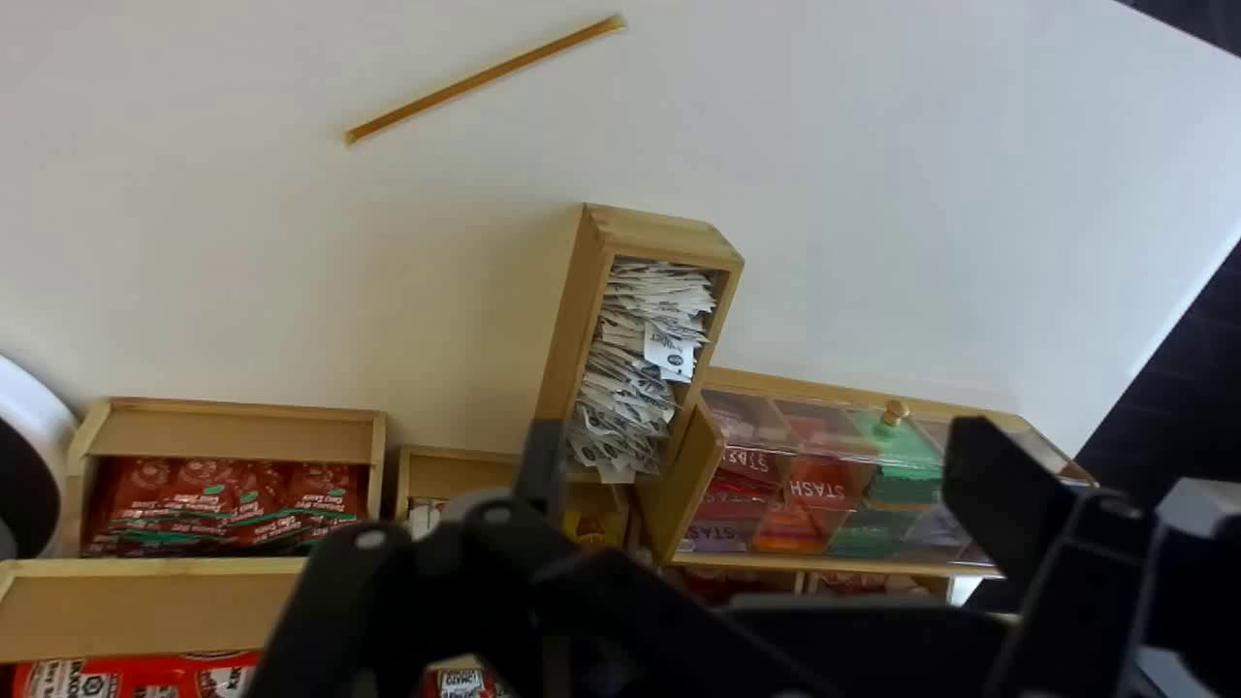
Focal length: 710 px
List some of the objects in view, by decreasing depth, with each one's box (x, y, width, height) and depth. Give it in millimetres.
1. wooden box: [636, 367, 461, 209]; 503 mm
2. wooden box: [395, 446, 235, 92]; 496 mm
3. red condiment packet: [286, 463, 80, 57]; 439 mm
4. red condiment packet: [228, 461, 60, 65]; 426 mm
5. wooden box: [60, 397, 326, 159]; 424 mm
6. red condiment packet: [235, 513, 71, 34]; 421 mm
7. red condiment packet: [163, 459, 74, 60]; 414 mm
8. red condiment packet: [106, 458, 70, 63]; 408 mm
9. wooden box: [535, 204, 209, 260]; 406 mm
10. white round container: [0, 356, 78, 200]; 403 mm

